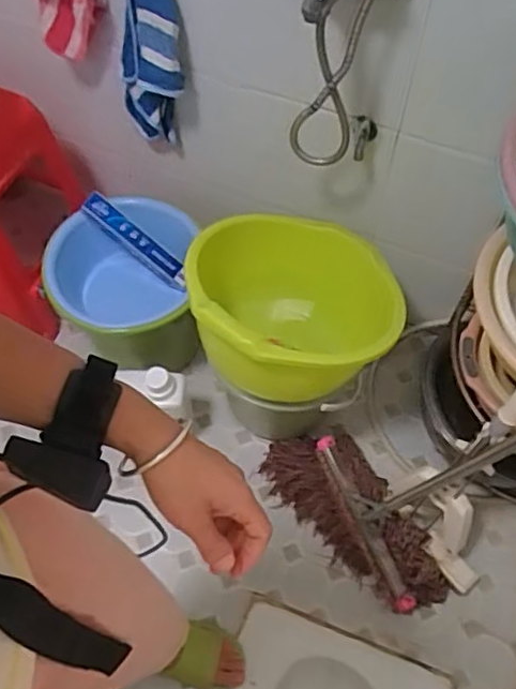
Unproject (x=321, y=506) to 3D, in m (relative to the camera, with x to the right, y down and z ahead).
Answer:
(0.138, 0.343, 1.364)

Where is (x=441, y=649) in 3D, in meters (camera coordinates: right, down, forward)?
(0.361, 0.596, 1.242)

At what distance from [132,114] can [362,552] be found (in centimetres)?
99.7

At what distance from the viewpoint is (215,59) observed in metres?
1.16

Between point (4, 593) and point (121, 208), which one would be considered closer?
point (4, 593)

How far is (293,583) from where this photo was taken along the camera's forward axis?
1312 millimetres

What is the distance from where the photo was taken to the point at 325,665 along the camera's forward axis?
1.28 meters

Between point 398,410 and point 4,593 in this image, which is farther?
point 398,410

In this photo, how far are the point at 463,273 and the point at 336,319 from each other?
29.8 centimetres

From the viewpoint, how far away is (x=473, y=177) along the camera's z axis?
118.2cm

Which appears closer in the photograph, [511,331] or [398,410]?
[511,331]

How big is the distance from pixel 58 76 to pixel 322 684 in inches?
51.35

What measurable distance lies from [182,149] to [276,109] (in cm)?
26.5

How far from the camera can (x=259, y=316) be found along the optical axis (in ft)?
4.51

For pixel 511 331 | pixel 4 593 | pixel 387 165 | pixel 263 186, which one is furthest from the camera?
pixel 263 186

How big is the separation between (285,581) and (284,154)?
0.87m

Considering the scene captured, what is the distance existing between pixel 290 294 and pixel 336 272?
0.11 m

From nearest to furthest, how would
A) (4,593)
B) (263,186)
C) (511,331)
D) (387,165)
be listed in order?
(4,593) < (511,331) < (387,165) < (263,186)

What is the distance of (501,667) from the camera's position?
1216 mm

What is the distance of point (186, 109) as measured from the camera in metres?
1.30

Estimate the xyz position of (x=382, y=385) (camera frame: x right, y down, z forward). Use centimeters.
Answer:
(29.4, 9.6, 150.6)

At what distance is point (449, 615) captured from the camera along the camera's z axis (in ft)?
4.17

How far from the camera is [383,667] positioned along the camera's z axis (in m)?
1.24
